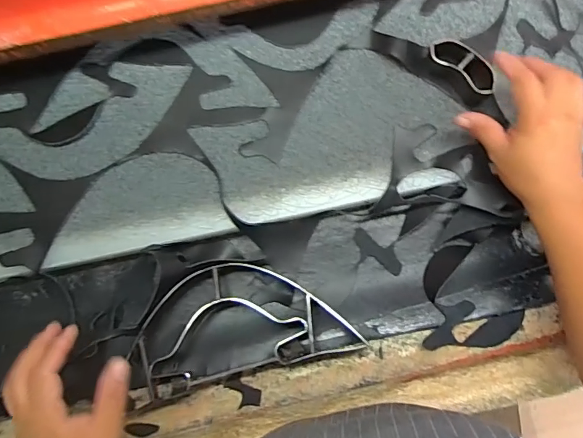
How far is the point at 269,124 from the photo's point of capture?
49.2 centimetres

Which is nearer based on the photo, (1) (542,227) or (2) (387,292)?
(1) (542,227)

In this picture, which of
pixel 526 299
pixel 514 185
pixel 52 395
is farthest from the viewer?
pixel 526 299

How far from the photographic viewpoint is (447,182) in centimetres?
47.5

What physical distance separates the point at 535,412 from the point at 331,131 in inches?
53.46

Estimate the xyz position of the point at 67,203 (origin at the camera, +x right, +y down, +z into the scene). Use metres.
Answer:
(-0.239, -0.017, 0.488)

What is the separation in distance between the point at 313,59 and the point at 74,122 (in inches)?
10.80

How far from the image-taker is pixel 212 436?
0.44 metres

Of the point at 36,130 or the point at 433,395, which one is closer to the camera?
the point at 433,395

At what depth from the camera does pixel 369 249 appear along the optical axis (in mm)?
501

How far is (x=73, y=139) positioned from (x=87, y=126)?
22 mm

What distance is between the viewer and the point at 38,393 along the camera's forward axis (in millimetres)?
362

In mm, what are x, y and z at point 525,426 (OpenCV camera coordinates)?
(746, 660, 1412)

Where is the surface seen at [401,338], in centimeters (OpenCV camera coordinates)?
(11.7, 12.7, 47.4)

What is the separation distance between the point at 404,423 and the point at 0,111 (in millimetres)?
521

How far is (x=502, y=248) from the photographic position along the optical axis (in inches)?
19.35

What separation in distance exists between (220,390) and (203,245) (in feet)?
0.51

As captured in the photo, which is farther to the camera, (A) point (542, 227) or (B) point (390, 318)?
(B) point (390, 318)

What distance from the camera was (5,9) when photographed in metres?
0.43

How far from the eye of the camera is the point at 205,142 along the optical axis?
49.0 centimetres

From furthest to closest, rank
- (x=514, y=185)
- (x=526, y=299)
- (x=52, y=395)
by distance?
(x=526, y=299)
(x=514, y=185)
(x=52, y=395)

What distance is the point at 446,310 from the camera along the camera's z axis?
465 millimetres

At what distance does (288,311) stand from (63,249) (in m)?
0.25
